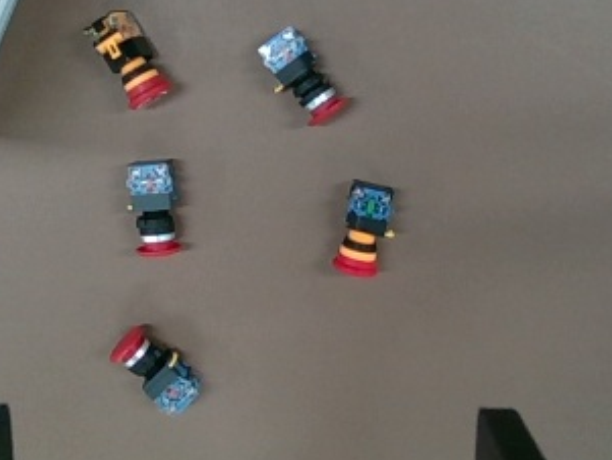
The estimated depth of point x=66, y=404 from the camera is 72.0 cm.
Point x=293, y=428 has a depth from the camera of 72.4 cm.
The direct distance between point x=66, y=404 and point x=293, y=428 works out to 20.5 cm.
Relative to the camera, point x=149, y=298 sits at a depth of 69.4 cm.
The camera is separated from point x=112, y=78 by 64.6 cm.
From the lens, point x=486, y=345 is about 70.3 cm away.
In camera coordinates, point x=438, y=243 has a depth of 68.0 cm.
